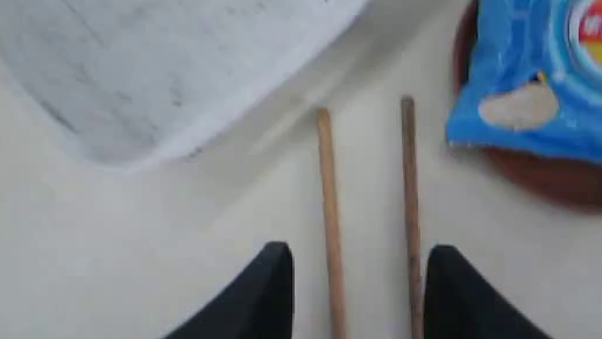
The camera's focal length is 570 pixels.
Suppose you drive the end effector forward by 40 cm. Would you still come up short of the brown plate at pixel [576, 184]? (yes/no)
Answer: No
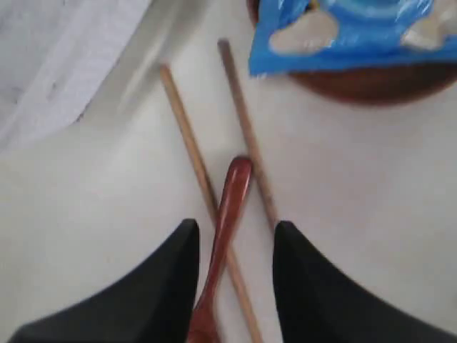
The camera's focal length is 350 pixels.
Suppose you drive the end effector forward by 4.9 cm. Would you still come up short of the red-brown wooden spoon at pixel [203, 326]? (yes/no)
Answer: Yes
